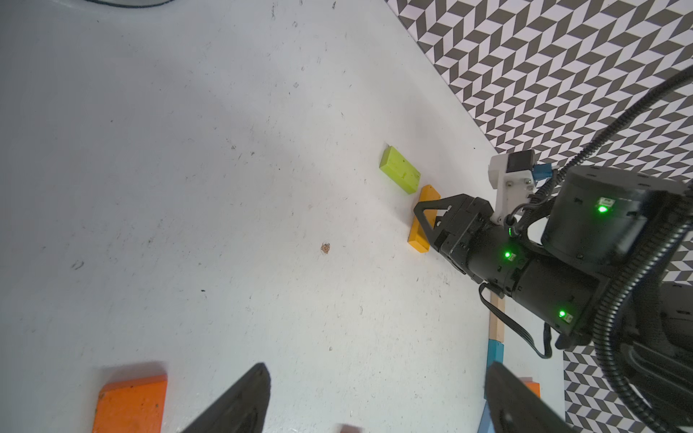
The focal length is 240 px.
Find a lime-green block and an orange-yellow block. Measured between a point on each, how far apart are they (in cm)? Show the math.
Lime-green block: at (395, 166), depth ≈ 32.3 cm
Orange-yellow block: at (429, 193), depth ≈ 36.0 cm
Difference across the image ≈ 6.2 cm
Depth difference = 36.0 - 32.3 = 3.7 cm
Distance = √(difference across the image² + depth difference²) = √(6.2² + 3.7²) = 7.2 cm
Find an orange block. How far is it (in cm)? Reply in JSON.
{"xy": [131, 400], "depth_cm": 14.2}
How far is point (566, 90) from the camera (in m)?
0.445
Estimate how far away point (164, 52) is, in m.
0.189
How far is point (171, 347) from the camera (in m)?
0.166
